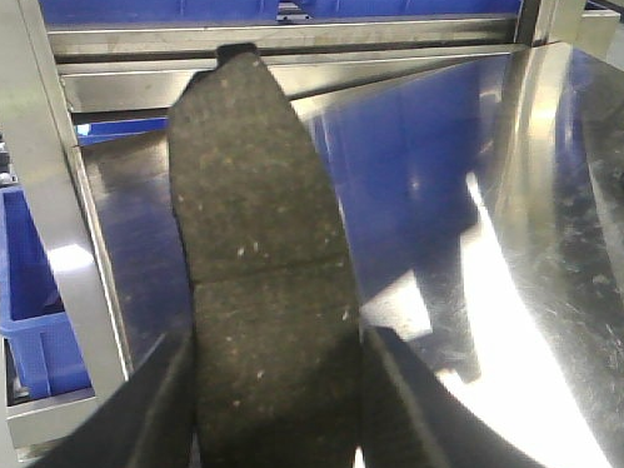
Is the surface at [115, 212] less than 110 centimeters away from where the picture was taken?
Yep.
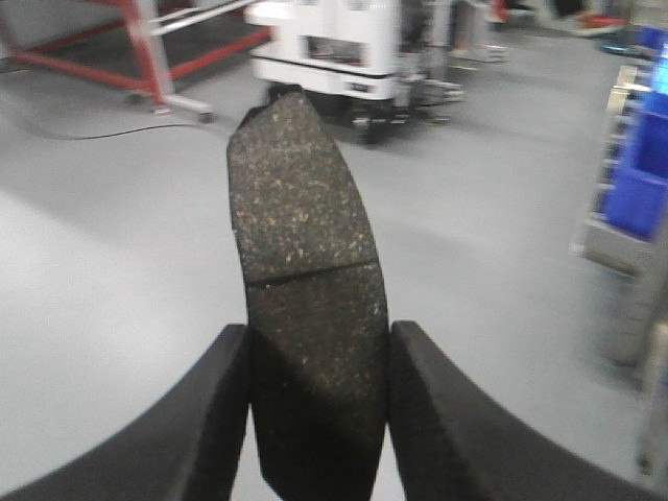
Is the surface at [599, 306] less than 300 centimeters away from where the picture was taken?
Yep.
